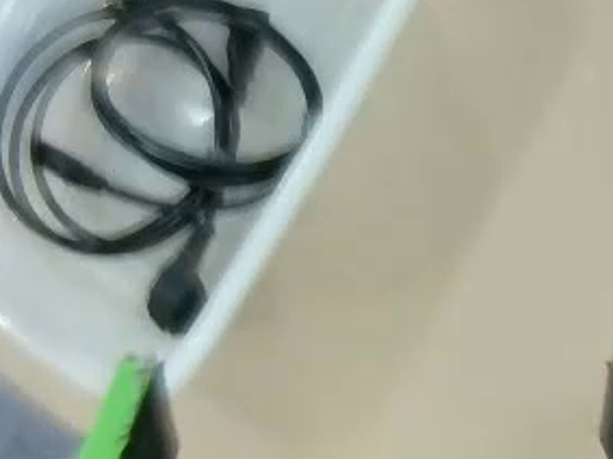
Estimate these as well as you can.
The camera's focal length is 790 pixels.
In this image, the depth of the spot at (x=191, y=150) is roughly 0.50m.
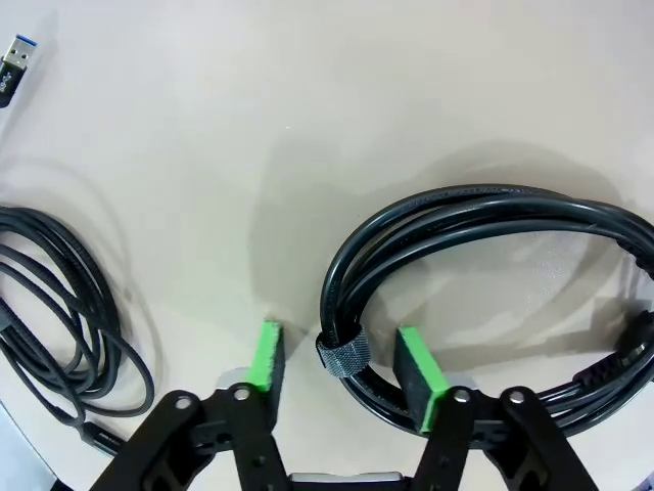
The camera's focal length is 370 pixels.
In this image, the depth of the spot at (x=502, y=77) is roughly 0.10m.
